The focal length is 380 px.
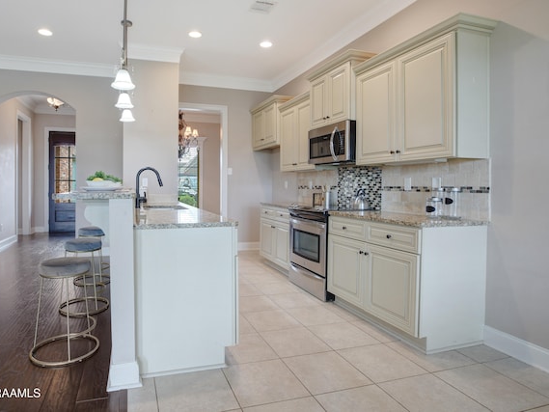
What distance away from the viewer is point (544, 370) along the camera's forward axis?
227cm

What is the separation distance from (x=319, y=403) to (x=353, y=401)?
0.17m

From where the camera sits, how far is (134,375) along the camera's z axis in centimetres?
202

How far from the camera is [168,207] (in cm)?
374

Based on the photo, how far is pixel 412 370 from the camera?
2261mm

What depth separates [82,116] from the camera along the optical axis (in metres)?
5.32

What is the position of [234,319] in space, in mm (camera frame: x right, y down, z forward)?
(-242, 693, 2314)

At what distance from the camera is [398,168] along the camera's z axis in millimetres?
3433

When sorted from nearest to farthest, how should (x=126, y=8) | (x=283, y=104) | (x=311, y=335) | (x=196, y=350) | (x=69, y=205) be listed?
1. (x=196, y=350)
2. (x=311, y=335)
3. (x=126, y=8)
4. (x=283, y=104)
5. (x=69, y=205)

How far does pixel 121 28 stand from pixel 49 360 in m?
3.33

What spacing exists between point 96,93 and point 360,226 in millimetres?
4308

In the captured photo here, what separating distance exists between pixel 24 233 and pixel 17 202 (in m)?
0.98

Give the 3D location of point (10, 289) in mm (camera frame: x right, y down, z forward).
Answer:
(-2649, 841, 3744)

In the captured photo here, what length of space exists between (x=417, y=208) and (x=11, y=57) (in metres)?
5.35

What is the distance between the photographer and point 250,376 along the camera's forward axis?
7.10ft

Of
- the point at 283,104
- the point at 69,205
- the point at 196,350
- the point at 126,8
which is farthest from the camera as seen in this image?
the point at 69,205

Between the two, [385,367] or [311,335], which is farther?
[311,335]

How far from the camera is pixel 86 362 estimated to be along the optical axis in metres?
2.29

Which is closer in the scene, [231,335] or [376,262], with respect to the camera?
[231,335]

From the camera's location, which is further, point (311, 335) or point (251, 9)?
point (251, 9)

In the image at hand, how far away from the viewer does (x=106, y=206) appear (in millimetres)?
2544

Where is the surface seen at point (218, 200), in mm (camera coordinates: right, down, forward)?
(-1355, -140, 9175)

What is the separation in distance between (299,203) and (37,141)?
19.9 ft
